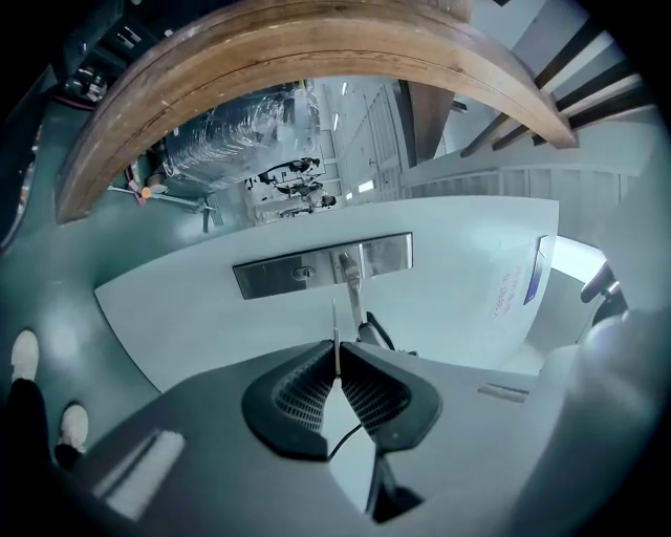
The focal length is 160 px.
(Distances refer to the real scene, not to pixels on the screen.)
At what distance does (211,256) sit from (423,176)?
2.29 meters

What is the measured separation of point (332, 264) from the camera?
0.26 metres

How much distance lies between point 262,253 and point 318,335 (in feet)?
0.65

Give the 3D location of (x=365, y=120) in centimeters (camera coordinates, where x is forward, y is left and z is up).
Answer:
(248.8, -63.2, 294.9)

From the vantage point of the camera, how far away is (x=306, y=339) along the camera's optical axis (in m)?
0.31

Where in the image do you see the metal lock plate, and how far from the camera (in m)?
(316, 267), 0.262 m

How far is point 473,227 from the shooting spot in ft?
0.91

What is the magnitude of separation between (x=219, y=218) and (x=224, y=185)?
57.0cm

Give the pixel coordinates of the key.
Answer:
(336, 335)

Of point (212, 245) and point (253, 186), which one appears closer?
point (212, 245)

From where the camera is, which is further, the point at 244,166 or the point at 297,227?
the point at 244,166

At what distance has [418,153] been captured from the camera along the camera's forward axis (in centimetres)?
155.9

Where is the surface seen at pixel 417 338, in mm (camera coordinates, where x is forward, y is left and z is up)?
(347, -208, -181)

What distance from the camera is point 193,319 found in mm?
277

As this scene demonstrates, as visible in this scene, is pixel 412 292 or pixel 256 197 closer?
pixel 412 292

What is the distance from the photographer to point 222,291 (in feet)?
0.87

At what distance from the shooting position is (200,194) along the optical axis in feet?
2.81

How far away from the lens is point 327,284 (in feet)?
0.90

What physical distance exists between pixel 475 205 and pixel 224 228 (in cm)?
184.8
